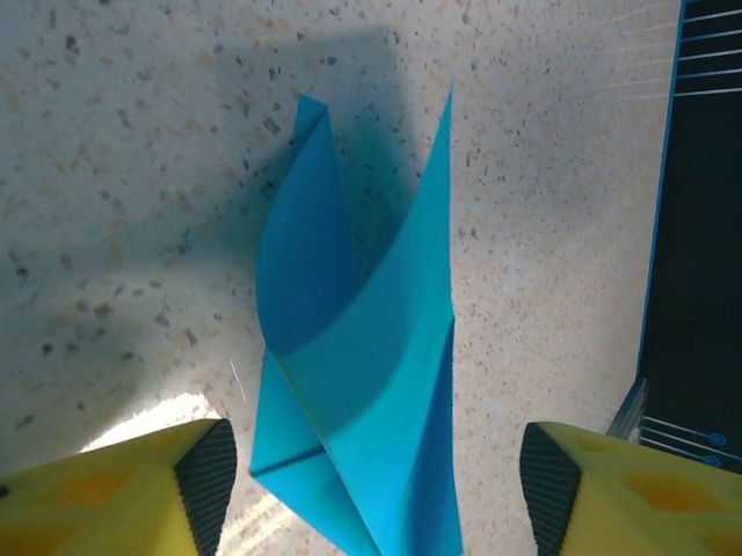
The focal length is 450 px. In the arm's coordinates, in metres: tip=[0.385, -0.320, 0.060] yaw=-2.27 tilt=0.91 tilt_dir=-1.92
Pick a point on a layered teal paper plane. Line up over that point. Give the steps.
Layered teal paper plane: at (322, 313)
Going straight down, the gripper lands at: (248, 381)
Gap right in the picture ≈ 0.025 m
Gap up in the picture ≈ 0.015 m
Picture right, in the arm's axes = (cos(yaw), sin(yaw)) = (cos(-2.27), sin(-2.27)) = (-0.644, -0.765)
Picture up, in the arm's axes = (-sin(yaw), cos(yaw)) = (0.765, -0.644)
Move = gap right × picture right + gap up × picture up = 0.025 × (-0.644, -0.765) + 0.015 × (0.765, -0.644) = (-0.005, -0.029) m
New position = tip + move = (0.385, -0.320) + (-0.005, -0.029) = (0.380, -0.349) m
Distance to move = √((-0.005)² + (-0.029)²) = 0.029 m
Lined up to begin with (within 0.02 m)? 0.029 ≥ 0.02, so no
